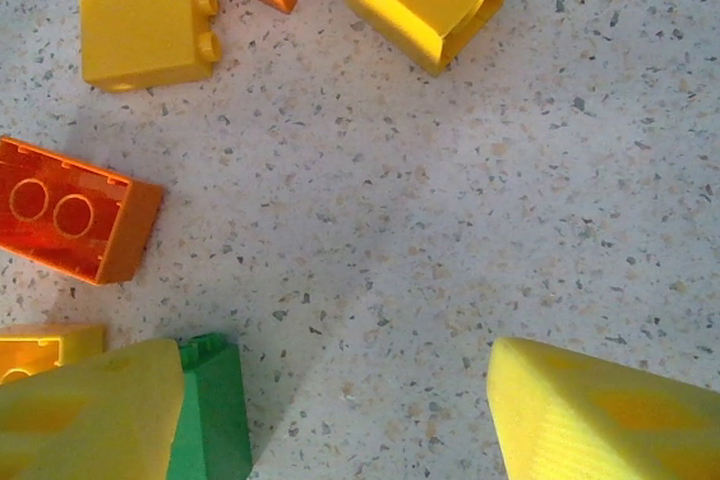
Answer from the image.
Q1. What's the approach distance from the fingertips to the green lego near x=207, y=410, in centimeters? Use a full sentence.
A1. The along-axis distance from the fingertips to the green lego near x=207, y=410 works out to 2.0 cm.

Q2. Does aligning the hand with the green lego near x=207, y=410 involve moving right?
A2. no

